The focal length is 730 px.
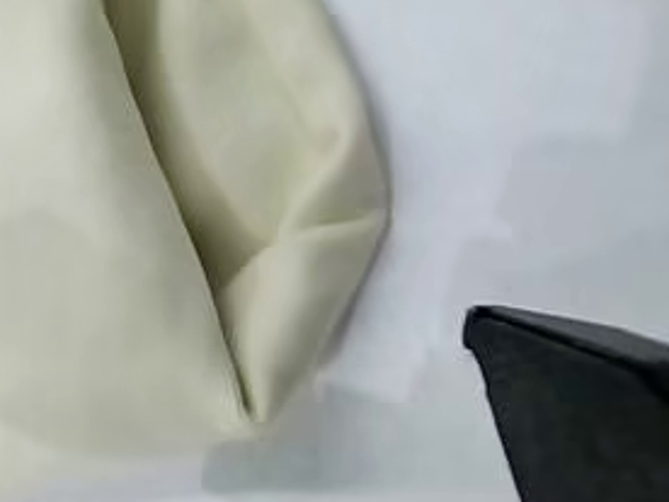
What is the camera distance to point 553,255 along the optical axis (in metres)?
0.13

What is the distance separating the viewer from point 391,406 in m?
0.13

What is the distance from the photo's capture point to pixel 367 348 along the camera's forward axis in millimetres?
132

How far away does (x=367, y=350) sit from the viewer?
13.2cm

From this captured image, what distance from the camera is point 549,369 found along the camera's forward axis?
84mm

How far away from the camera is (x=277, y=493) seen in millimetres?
135

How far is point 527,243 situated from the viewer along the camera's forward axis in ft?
0.42

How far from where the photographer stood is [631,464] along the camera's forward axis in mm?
70

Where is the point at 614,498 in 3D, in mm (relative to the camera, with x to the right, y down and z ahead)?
(26, 23, 72)

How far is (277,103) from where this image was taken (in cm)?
13.7
